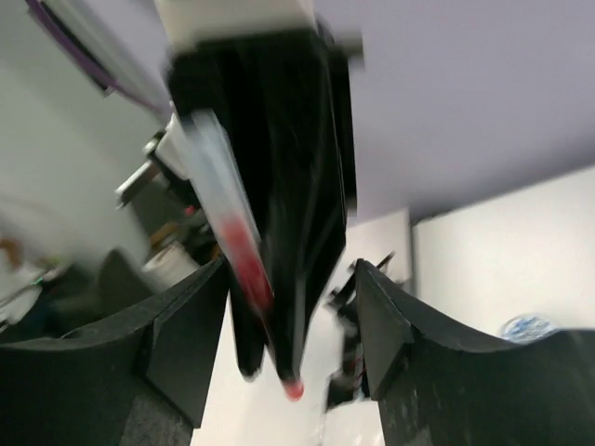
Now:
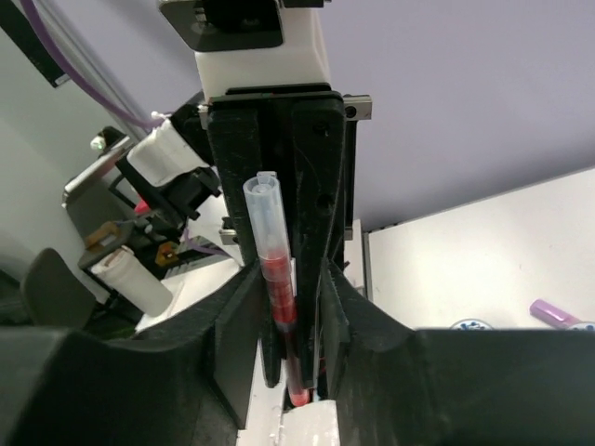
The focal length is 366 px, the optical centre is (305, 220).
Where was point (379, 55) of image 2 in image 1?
[416, 25]
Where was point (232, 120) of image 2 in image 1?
moved
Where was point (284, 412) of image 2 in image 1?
[326, 411]
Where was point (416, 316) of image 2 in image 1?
[467, 312]
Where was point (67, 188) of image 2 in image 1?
[118, 190]
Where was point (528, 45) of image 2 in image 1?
out of view
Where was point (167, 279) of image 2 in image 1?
hidden
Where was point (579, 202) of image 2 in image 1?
out of view
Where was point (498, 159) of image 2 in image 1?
[564, 132]
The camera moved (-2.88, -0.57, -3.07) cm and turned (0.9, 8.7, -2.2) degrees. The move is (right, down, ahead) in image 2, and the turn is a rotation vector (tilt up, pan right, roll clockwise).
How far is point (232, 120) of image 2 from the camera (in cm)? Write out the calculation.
In image 1: it moved, so can't triangulate
Depth ≈ 15.0 cm
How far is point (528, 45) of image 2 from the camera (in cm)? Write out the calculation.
In image 1: out of view, so can't triangulate
Depth ≈ 57.2 cm
